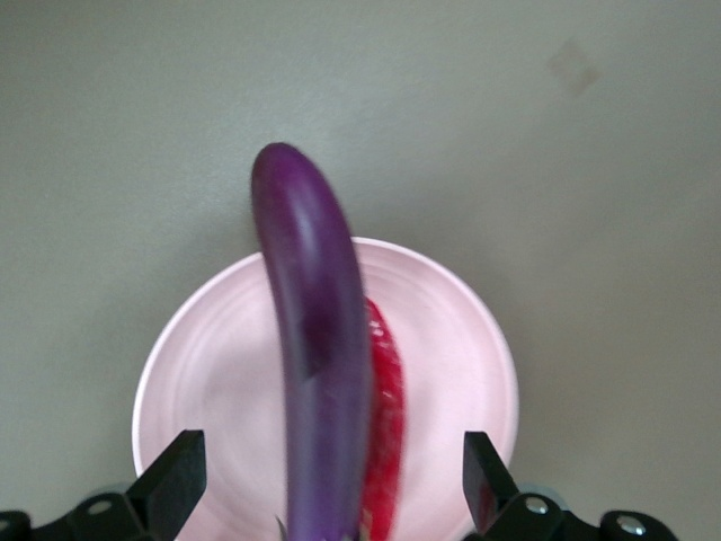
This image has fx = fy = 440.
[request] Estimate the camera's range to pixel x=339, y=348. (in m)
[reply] approx. 0.185 m
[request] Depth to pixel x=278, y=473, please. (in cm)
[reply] approx. 25.0 cm
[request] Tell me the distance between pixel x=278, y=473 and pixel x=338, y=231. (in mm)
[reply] approx. 153 mm
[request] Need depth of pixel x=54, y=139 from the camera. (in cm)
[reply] approx. 21.5 cm
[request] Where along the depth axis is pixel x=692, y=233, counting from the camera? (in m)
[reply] approx. 0.283 m
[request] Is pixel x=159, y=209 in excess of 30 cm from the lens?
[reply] no
